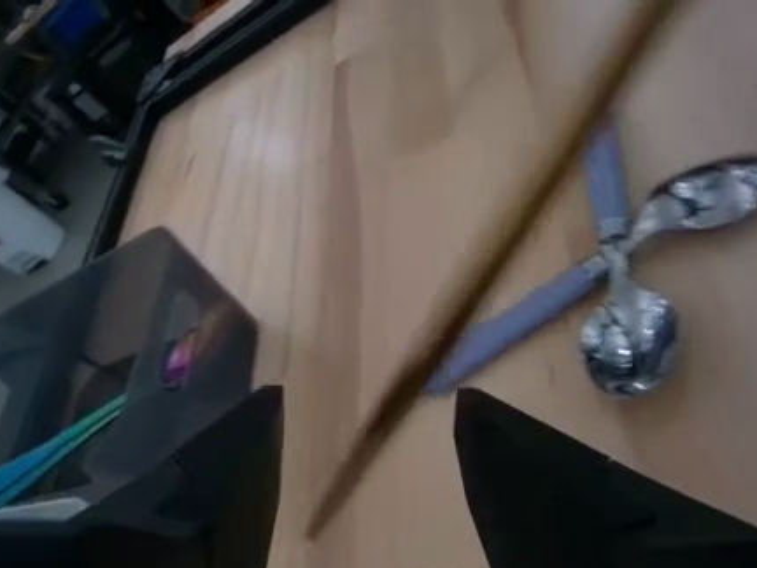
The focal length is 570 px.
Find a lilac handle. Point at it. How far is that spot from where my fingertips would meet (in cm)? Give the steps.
Where the fingertips would meet: pixel (380, 420), depth ≈ 11.0 cm
Lilac handle: pixel (496, 333), depth ≈ 24.8 cm
Forward = object depth - fingertip depth = 24.8 - 11.0 = 13.8 cm
Right of the fingertips ≈ 6.4 cm
Down from the fingertips ≈ -1.3 cm
Total distance = sqrt(forward^2 + right^2 + down^2) = sqrt(13.8^2 + 6.4^2 + (-1.3)^2) = 15.3 cm
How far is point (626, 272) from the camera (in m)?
0.226
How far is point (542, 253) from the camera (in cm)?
25.9
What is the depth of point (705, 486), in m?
0.179
